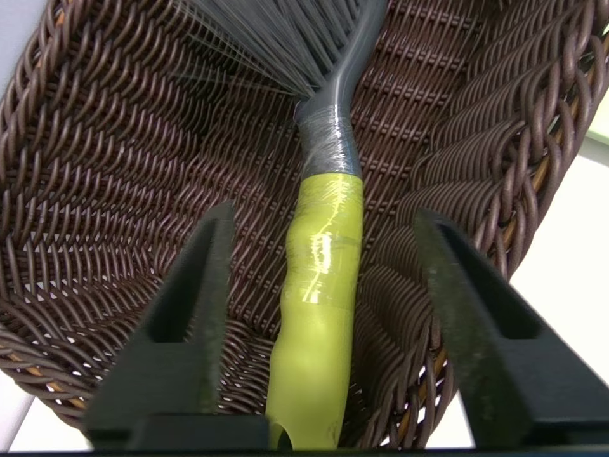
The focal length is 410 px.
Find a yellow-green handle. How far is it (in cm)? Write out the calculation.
Location: (319, 299)
Opposite edges: (281, 308), (353, 314)
Size in pixels = √((353 − 281)² + (314 − 308)²) = 72 px
True size ≈ 2.6 cm
Depth = focal length × true size ÷ size in pixels = 410 × 2.6 ÷ 72 = 14.8 cm
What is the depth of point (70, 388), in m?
0.152
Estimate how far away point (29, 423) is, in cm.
29.8
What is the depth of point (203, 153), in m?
0.252
